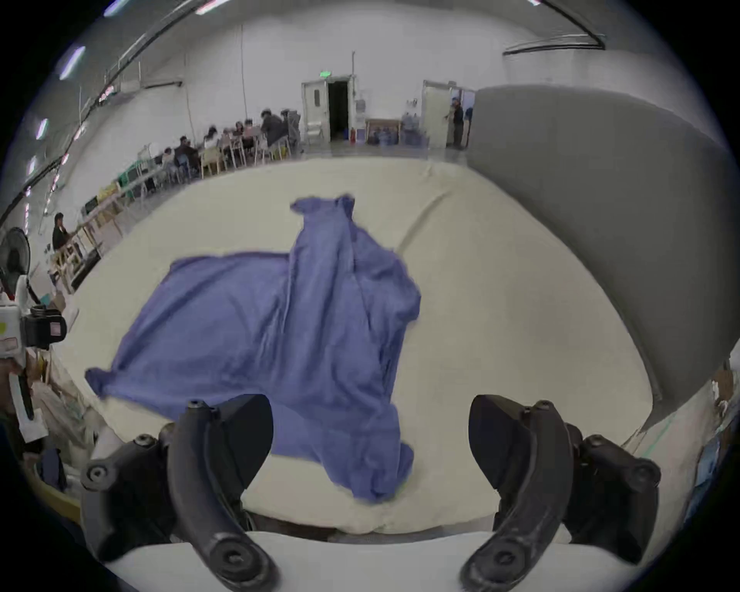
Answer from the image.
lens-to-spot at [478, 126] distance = 86.2 cm
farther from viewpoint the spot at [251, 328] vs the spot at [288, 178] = The spot at [288, 178]
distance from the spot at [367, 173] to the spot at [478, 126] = 71.3 cm
